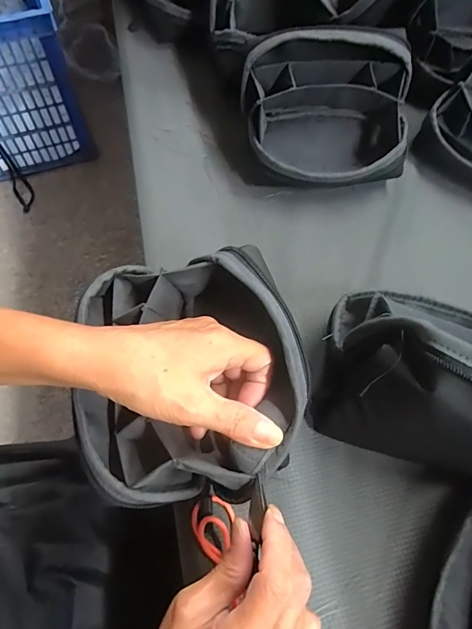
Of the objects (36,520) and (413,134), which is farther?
(413,134)

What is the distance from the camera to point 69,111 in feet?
4.822

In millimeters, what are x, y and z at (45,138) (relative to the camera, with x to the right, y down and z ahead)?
(-721, -666, 1507)

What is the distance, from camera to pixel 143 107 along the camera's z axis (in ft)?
1.625

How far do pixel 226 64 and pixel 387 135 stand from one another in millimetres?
196

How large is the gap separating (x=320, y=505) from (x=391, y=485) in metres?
0.058

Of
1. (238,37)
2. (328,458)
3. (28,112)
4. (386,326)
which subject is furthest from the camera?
(28,112)

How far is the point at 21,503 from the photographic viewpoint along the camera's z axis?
1.241 ft

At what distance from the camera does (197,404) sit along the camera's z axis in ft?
0.686

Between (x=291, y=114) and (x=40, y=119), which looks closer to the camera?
(x=291, y=114)

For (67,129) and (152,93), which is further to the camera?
(67,129)

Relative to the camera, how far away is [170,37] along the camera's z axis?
0.545 metres

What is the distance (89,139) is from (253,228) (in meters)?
1.435

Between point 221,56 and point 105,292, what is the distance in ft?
1.026

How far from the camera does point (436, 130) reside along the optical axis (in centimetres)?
43.8

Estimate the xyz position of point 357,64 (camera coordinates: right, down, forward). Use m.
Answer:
(0.120, -0.247, 0.395)

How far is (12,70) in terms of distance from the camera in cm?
132.5

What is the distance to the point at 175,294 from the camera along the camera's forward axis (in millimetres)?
308

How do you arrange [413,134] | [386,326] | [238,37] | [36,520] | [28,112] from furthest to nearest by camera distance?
[28,112] → [413,134] → [238,37] → [36,520] → [386,326]

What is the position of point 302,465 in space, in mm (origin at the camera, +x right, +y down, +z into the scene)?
(51, 117, 309)

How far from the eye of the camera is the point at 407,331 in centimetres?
23.5

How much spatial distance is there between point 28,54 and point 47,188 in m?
0.432

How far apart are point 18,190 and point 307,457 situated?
1.641 metres
